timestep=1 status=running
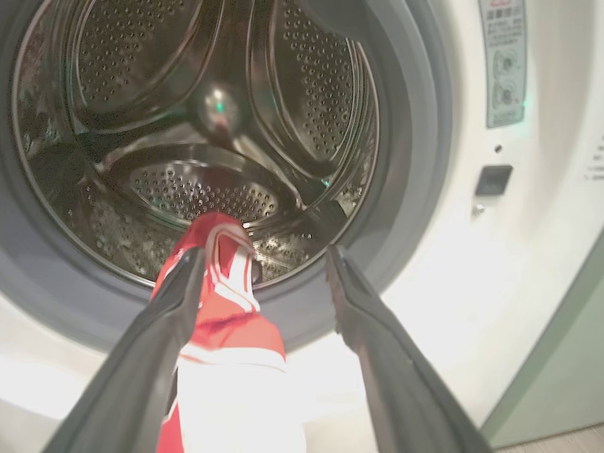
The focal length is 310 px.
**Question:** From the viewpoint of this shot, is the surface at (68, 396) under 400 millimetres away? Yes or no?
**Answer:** yes

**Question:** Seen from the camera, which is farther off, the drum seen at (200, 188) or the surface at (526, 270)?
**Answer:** Farther: the drum seen at (200, 188)

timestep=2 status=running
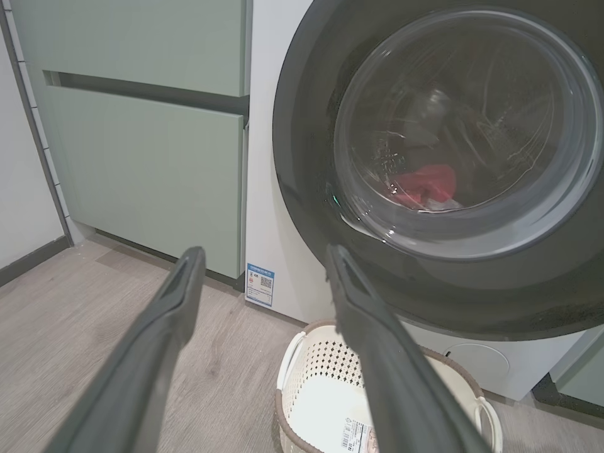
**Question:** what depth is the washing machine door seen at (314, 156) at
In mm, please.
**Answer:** I'd say 505 millimetres.

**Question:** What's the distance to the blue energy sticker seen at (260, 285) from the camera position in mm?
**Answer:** It's 730 millimetres away.

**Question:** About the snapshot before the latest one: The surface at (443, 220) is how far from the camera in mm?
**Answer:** 240 millimetres.

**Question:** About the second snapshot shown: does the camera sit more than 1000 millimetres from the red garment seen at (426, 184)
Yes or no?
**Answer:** no

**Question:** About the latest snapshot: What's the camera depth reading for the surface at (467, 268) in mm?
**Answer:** Somewhere near 491 millimetres.

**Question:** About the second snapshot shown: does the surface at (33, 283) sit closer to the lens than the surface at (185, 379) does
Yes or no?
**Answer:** no

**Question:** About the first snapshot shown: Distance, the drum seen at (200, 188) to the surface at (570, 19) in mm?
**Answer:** Somewhere around 533 millimetres.

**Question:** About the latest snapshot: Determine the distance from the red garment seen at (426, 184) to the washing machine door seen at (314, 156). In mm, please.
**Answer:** It's about 184 millimetres.

